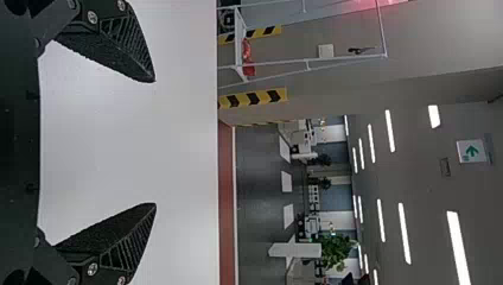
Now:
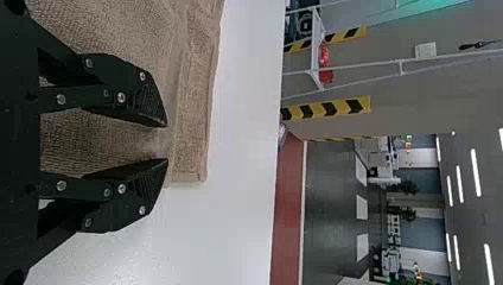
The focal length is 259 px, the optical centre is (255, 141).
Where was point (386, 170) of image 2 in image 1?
[305, 146]
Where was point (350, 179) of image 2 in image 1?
[276, 158]
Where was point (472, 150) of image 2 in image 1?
[369, 125]
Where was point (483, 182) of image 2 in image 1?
[376, 151]
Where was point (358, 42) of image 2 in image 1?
[275, 38]
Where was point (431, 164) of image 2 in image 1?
[341, 138]
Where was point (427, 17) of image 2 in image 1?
[327, 22]
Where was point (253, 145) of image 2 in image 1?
[205, 148]
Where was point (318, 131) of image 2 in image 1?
[245, 118]
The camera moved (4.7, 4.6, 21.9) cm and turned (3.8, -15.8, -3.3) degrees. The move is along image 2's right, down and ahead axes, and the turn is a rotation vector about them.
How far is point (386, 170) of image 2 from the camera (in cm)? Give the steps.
Same point in image 1: (305, 146)
Lens distortion: small
Without the rotation = (305, 146) rotated by (-3.8, 15.8, 3.3) degrees = (385, 170)
Parallax in x = 385 - 386 = -1 px, too small to triangulate
Depth by eye ~ 803.3 cm
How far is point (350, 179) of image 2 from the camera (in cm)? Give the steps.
Same point in image 1: (276, 158)
Lens distortion: small
Without the rotation = (276, 158) rotated by (-3.8, 15.8, 3.3) degrees = (350, 181)
Parallax in y = 181 - 179 = 2 px, too small to triangulate
Depth by eye ~ 550.6 cm
